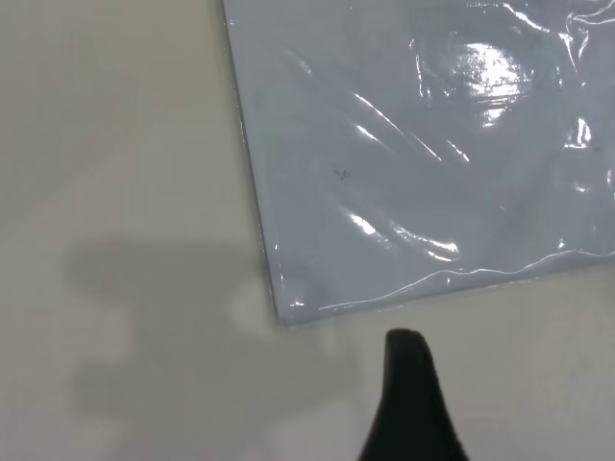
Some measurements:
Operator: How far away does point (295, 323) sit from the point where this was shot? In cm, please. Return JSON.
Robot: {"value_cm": 34.1}
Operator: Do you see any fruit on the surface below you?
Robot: No, there isn't any.
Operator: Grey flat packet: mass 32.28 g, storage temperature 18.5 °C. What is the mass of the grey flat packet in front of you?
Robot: The grey flat packet has a mass of 32.28 g.
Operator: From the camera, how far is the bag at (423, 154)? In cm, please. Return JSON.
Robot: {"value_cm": 36.3}
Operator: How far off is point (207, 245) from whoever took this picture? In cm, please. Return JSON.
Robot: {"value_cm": 33.4}
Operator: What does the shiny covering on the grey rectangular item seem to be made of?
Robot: Clear plastic.
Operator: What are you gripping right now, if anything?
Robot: Nothing, it appears.
